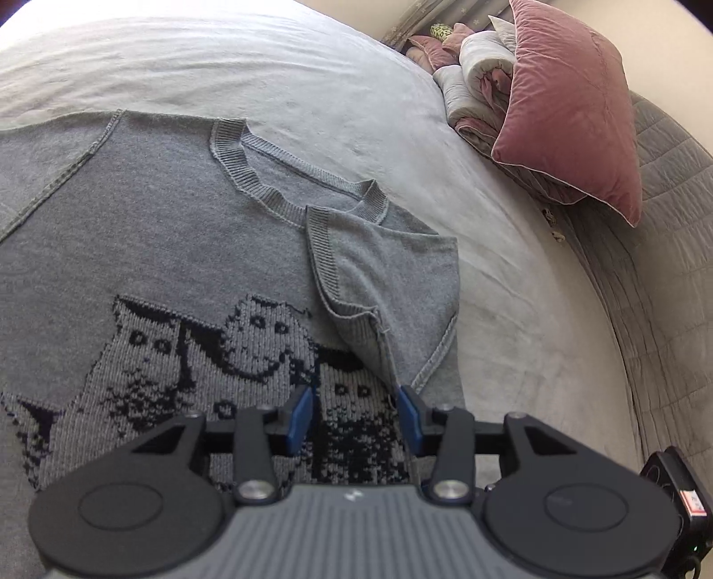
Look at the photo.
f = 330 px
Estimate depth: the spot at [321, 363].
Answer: About 8.1 inches
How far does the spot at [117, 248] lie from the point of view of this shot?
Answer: About 6.2 inches
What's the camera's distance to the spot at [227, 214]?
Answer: About 8.5 inches
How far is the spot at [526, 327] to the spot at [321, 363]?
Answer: About 12.6 inches
